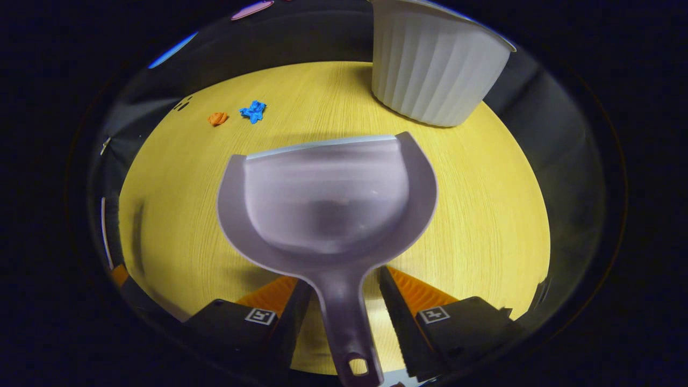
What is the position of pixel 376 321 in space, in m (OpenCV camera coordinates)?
(0.030, 0.134, 0.122)

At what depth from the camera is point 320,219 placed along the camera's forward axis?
0.516 feet

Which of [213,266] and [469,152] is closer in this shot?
[213,266]

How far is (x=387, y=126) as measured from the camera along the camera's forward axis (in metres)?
0.213

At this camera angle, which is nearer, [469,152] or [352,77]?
[469,152]

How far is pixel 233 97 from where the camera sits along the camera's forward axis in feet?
0.867

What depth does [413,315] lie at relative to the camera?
0.069 m

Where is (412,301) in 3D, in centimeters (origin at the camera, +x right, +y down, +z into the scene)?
(4.2, 7.4, 8.3)

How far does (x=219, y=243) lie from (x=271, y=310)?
122mm

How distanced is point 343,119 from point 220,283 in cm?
28.2

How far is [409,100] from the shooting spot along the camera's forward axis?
0.606ft

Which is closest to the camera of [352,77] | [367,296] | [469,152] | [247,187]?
[367,296]

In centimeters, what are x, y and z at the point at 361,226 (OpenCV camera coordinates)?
(1.5, 2.9, 15.5)

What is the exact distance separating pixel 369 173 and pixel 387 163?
0.025m

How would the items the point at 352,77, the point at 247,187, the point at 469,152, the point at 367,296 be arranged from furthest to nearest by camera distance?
the point at 352,77 → the point at 469,152 → the point at 247,187 → the point at 367,296

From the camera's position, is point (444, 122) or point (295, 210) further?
point (444, 122)

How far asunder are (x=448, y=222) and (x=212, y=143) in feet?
1.162

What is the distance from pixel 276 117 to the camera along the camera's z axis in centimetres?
22.1

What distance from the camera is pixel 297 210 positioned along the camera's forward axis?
0.524 ft

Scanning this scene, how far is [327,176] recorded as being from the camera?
172mm

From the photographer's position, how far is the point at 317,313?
12.5 centimetres

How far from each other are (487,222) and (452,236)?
65 mm

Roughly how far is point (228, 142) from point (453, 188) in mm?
318
